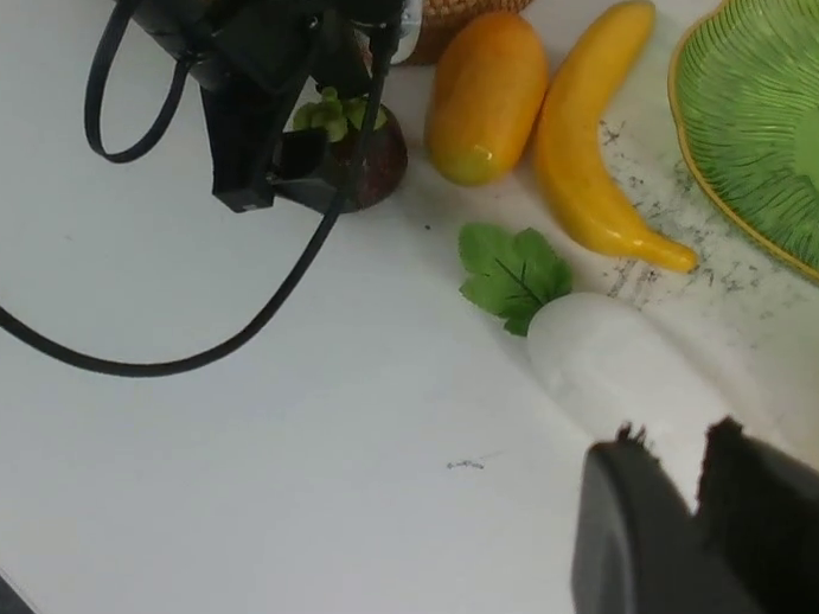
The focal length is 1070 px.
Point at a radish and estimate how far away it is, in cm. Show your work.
Location: (615, 373)
Edge pixels: (552, 398), (628, 306)
Span in the image = sqrt((628 - 552)^2 + (398 - 306)^2) = 119 px
True span: about 5.4 cm
Distance = focal length * true span / span in the image = 1070 * 5.4 / 119 = 48.6 cm
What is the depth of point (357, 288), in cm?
56.5
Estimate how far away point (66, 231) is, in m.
0.609
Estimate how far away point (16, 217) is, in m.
0.620
